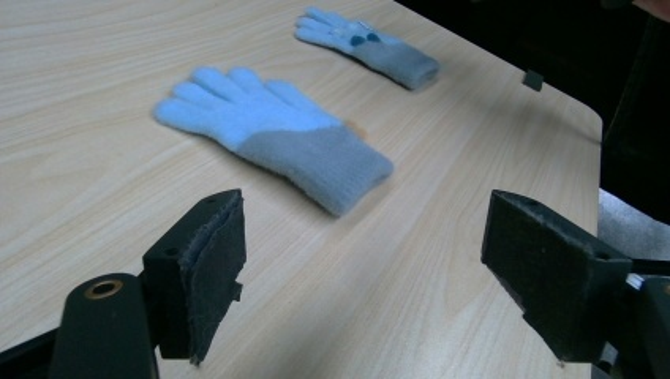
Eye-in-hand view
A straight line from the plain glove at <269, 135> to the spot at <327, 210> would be 5.2 centimeters long.
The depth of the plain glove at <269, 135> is 18.5 centimeters.
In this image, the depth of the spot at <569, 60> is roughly 106.5 centimeters.
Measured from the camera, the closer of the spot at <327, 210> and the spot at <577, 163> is the spot at <327, 210>.
